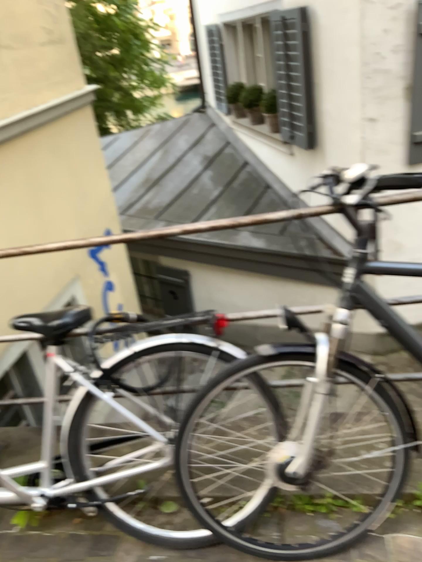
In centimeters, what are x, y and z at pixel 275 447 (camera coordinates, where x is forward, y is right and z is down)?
(150, 20, 53)

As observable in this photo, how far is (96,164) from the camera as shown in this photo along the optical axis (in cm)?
392

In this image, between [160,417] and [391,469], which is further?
[160,417]

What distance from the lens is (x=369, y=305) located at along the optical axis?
1.30 metres

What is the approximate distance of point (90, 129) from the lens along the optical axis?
12.5ft

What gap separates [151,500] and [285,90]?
3961 mm

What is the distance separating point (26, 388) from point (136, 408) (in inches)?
65.4

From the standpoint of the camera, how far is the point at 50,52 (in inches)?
128

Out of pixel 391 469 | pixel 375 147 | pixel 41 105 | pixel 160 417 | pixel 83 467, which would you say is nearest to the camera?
pixel 391 469

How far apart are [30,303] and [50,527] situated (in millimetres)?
1521

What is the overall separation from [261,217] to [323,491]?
3.24 ft

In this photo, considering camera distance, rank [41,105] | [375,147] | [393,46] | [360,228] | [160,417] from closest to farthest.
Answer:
1. [360,228]
2. [160,417]
3. [41,105]
4. [393,46]
5. [375,147]

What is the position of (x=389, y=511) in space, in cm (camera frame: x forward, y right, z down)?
(153, 57, 75)

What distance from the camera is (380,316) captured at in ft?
4.30

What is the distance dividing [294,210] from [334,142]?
321 centimetres

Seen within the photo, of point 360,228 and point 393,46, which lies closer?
point 360,228

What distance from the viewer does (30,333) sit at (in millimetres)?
1468

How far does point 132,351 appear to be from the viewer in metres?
1.48

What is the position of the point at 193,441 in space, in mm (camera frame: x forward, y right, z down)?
(1782, -69, 609)

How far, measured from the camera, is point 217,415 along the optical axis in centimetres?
201

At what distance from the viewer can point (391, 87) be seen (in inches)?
144

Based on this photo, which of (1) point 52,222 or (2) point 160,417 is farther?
(1) point 52,222

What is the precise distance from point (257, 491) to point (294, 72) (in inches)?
152
